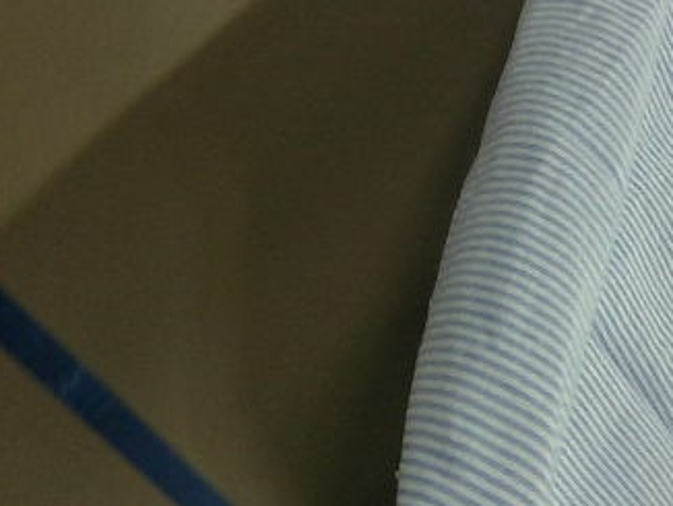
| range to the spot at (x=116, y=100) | 0.219 meters |
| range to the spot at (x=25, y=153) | 0.214 meters |
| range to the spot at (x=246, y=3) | 0.227 meters |
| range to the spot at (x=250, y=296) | 0.239 meters |
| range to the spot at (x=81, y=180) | 0.219 meters |
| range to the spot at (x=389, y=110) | 0.245 meters |
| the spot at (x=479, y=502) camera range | 0.175 meters |
